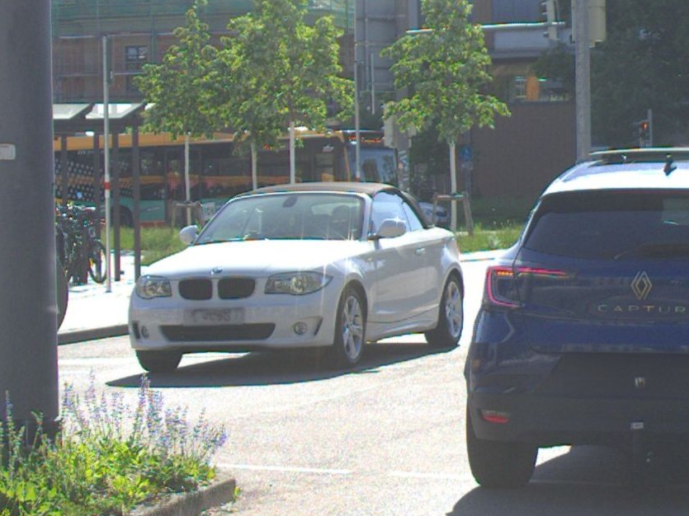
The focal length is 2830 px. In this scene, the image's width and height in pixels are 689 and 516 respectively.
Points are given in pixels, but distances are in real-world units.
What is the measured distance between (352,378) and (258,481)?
699 centimetres

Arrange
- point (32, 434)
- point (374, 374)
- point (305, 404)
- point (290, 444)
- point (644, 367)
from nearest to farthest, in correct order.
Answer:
1. point (32, 434)
2. point (644, 367)
3. point (290, 444)
4. point (305, 404)
5. point (374, 374)

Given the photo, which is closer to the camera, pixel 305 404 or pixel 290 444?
pixel 290 444

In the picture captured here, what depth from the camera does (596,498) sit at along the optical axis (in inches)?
497

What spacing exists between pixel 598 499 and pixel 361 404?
198 inches

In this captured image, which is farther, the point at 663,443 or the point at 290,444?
the point at 290,444

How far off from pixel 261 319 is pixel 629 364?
905 cm

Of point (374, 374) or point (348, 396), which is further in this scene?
point (374, 374)

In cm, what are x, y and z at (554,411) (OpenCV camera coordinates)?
(91, 66, 1227)

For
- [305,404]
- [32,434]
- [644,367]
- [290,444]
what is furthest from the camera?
[305,404]

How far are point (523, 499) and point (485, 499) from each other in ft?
0.59

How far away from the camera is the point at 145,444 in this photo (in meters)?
12.7

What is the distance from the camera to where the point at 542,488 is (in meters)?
13.4

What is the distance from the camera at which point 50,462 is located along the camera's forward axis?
460 inches

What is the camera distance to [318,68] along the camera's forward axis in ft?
163

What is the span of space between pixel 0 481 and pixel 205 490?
53.5 inches

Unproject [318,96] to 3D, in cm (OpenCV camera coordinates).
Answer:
(-45, -285, 4999)

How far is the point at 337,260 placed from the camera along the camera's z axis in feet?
70.2

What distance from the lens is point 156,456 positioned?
12.6 meters

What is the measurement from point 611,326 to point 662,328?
22 cm

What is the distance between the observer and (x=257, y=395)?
19006 mm

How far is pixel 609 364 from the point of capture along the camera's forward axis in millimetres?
12174

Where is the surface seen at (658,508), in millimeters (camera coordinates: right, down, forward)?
(1398, 1110, 12580)
